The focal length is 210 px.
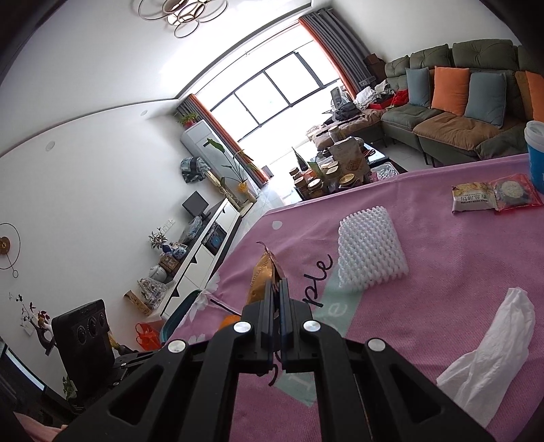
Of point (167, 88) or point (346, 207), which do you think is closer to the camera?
point (346, 207)

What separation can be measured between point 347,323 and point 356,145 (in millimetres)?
1003

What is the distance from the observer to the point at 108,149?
1.80 m

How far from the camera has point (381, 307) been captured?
0.544ft

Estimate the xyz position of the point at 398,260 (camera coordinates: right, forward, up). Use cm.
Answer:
(12.0, 17.6, -2.4)

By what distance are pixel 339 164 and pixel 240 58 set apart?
349.9cm

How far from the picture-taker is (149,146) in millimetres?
2419

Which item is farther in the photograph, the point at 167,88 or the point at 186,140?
the point at 186,140

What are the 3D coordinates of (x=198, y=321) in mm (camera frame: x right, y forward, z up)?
(-132, 324, -149)

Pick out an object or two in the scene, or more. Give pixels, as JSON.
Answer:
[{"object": "white foam net", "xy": [371, 252]}, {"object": "gold snack wrapper", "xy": [263, 275]}, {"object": "blue tub", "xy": [536, 159]}]

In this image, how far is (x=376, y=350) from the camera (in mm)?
61

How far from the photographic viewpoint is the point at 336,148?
38.65 inches

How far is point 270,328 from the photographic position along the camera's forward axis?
0.259 feet

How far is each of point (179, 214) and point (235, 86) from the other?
2702mm

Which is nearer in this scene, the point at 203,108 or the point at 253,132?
the point at 203,108

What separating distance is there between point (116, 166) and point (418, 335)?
9.201ft

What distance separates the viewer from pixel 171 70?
185.0 centimetres

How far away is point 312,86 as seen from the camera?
3.34 meters
